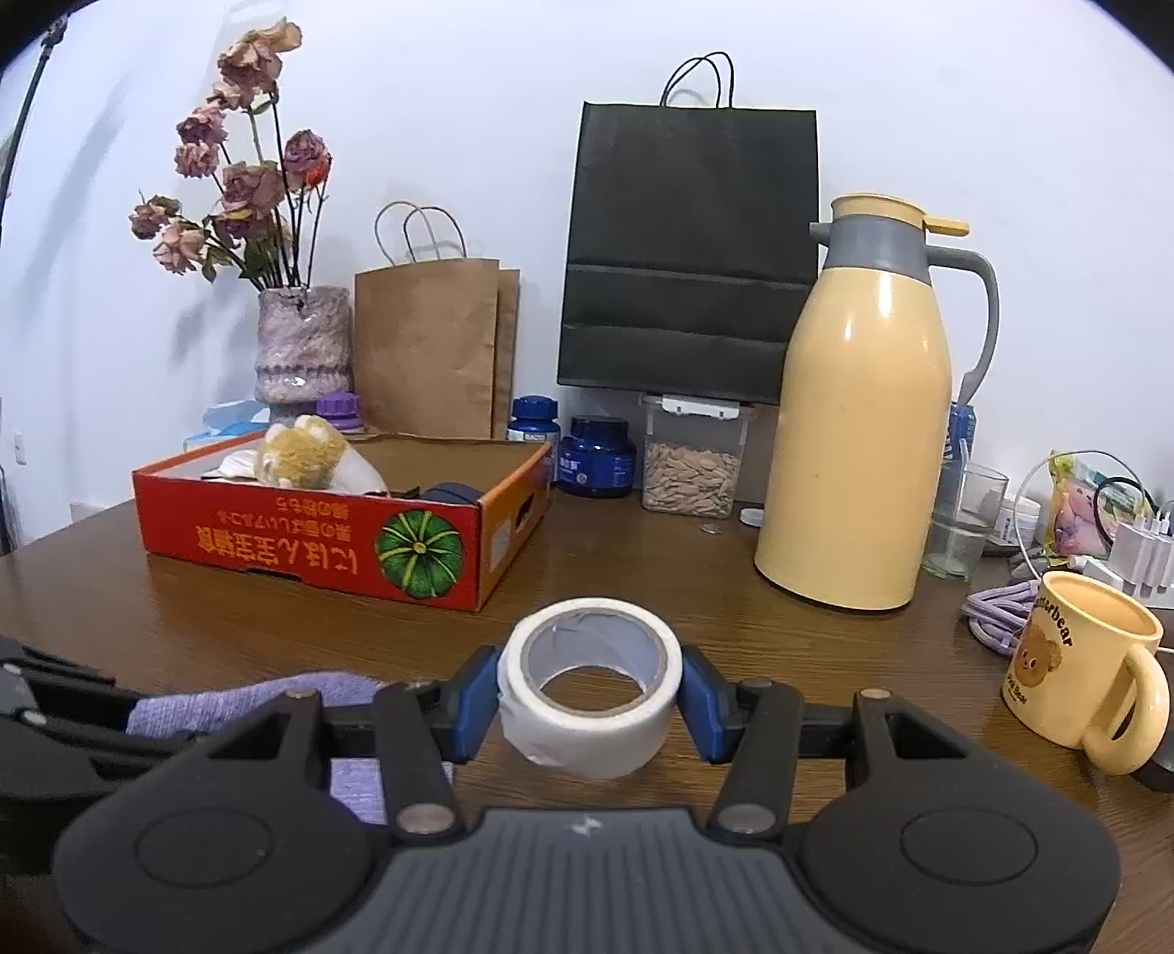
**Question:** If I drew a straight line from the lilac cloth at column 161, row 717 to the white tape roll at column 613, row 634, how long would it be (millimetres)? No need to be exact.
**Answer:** about 152 millimeters

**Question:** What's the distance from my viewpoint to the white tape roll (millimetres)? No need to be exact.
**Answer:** about 151 millimeters

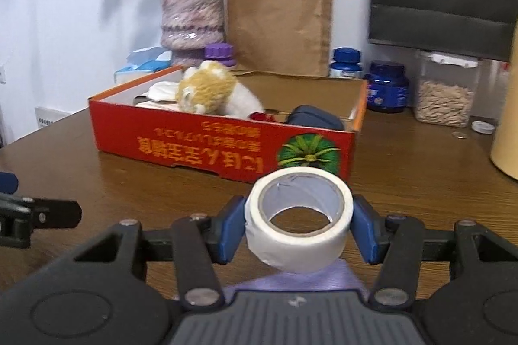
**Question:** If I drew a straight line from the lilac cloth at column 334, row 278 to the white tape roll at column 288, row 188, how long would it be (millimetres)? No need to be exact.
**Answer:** about 95 millimeters

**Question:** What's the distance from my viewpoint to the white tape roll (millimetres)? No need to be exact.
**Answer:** about 150 millimeters

